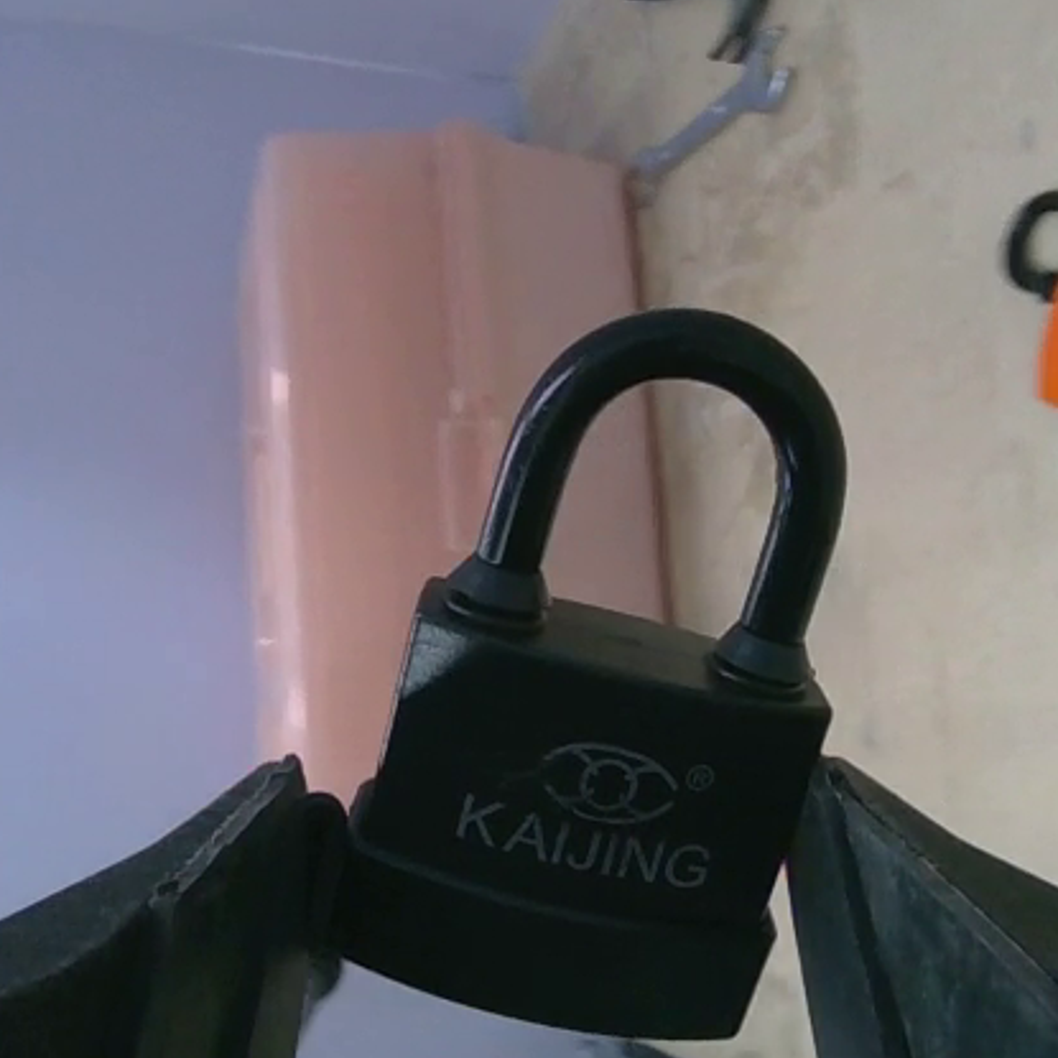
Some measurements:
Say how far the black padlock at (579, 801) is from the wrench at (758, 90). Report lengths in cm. roughly 47 centimeters
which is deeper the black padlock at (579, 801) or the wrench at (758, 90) the wrench
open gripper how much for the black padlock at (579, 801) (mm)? roughly 50 millimeters
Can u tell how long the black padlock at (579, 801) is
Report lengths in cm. roughly 9 centimeters
